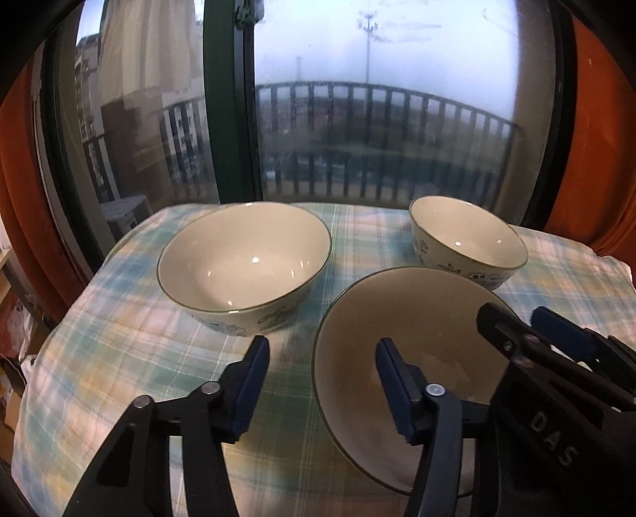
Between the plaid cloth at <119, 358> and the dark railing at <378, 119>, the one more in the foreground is the plaid cloth.
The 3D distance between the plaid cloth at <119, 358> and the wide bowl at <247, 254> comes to 155 millimeters.
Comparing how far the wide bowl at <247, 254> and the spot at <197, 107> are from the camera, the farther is the spot at <197, 107>.
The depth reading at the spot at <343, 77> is 352 millimeters.
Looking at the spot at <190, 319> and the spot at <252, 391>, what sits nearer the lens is the spot at <252, 391>.
